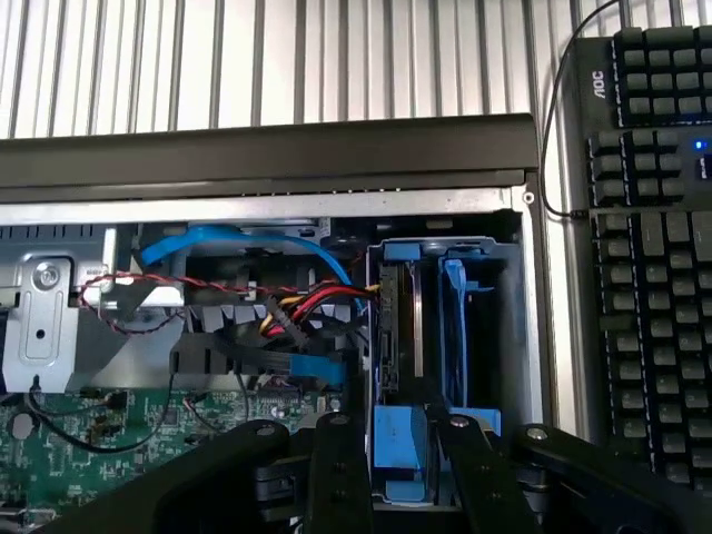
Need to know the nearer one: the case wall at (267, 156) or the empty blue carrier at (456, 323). The case wall.
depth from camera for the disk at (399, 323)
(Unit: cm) 20.4 centimetres.
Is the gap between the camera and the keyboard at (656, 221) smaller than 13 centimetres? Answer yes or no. No.
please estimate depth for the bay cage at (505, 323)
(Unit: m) 0.234 metres.
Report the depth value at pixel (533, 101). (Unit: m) 0.382 metres.
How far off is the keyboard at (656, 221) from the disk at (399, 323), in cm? 23.4 centimetres.
